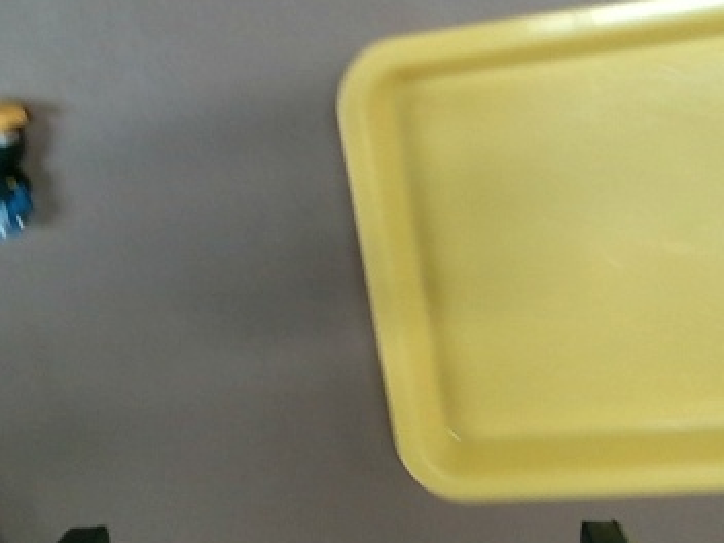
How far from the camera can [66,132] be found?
48.1cm

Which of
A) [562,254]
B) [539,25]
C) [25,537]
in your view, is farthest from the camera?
[25,537]

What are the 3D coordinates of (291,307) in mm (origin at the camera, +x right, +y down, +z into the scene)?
(-42, 21, 483)

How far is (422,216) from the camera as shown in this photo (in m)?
0.447

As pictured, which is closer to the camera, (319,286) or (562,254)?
(562,254)

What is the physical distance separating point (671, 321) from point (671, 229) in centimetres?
5.3

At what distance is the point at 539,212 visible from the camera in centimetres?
43.1

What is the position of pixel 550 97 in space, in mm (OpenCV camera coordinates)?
(99, -91, 411)

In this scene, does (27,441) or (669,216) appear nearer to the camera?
(669,216)

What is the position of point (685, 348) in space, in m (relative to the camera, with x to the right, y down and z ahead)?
(0.181, 0.043, 0.437)

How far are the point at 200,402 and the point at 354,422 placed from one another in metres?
0.102

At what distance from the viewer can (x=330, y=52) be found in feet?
1.410

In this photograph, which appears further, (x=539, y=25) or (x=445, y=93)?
(x=445, y=93)

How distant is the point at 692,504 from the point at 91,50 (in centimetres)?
44.0

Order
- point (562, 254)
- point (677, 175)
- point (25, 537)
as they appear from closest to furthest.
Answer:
point (677, 175) < point (562, 254) < point (25, 537)

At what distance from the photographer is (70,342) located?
52.8cm

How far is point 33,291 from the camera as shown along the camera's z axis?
20.56 inches

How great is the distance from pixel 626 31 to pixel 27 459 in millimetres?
477

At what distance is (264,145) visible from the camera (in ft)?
1.491

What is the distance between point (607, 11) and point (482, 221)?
12.9 cm

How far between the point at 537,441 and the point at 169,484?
0.817 feet

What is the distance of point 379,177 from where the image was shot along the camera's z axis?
42.3cm

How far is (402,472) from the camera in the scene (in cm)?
50.2
